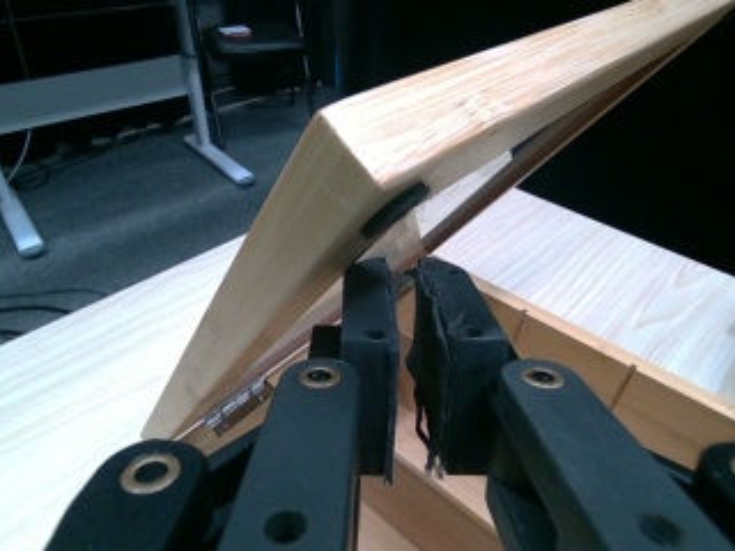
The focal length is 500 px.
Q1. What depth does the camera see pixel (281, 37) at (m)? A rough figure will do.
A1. 2.0

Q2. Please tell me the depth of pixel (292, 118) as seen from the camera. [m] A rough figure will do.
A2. 2.4

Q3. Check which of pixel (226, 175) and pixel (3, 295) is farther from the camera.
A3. pixel (226, 175)

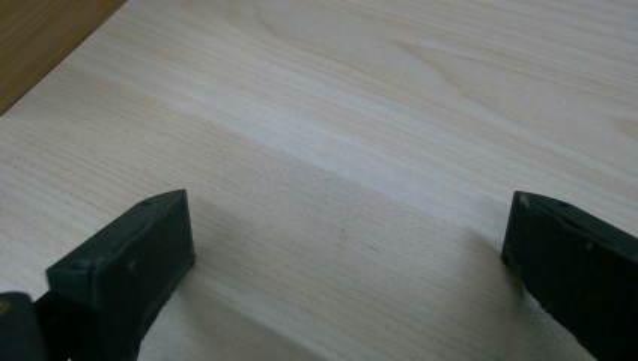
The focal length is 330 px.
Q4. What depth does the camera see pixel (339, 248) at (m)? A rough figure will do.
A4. 0.1

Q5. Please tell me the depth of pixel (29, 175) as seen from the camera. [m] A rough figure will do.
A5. 0.1

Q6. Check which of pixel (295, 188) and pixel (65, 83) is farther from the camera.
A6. pixel (65, 83)

